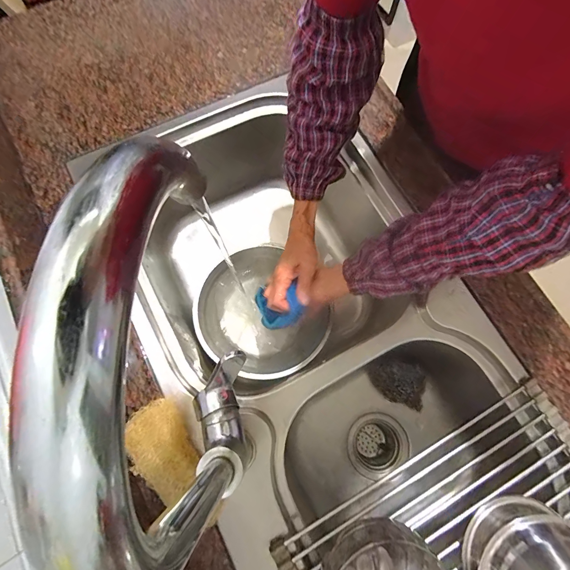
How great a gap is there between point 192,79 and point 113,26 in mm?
173

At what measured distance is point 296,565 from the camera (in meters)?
0.355

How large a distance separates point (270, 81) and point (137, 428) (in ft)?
1.754

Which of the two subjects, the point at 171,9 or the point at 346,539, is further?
the point at 171,9

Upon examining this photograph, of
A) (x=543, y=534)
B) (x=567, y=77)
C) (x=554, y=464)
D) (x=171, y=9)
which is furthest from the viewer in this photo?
(x=171, y=9)

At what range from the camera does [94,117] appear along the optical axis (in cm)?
50.2

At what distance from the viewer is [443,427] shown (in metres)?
0.539

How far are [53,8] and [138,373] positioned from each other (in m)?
0.626

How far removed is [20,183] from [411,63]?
0.588 m

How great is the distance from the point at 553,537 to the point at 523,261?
275 millimetres

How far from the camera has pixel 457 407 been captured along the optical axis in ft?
1.756

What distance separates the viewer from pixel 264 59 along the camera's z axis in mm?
537

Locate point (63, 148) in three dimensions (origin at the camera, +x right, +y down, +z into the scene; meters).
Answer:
(-0.330, -0.204, 0.482)

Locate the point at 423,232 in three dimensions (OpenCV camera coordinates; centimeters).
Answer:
(15.5, -5.8, 36.2)

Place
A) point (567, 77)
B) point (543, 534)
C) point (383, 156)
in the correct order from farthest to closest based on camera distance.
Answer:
point (383, 156) > point (543, 534) > point (567, 77)

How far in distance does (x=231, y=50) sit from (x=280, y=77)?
0.103 metres

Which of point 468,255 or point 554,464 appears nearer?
point 468,255

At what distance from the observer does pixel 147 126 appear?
499 millimetres

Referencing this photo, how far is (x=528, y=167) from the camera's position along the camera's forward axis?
0.857ft

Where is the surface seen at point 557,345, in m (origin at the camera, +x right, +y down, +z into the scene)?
(0.357, 0.080, 0.423)

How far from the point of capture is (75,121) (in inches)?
19.58

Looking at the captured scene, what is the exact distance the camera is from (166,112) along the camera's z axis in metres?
0.507

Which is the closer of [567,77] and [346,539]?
[567,77]
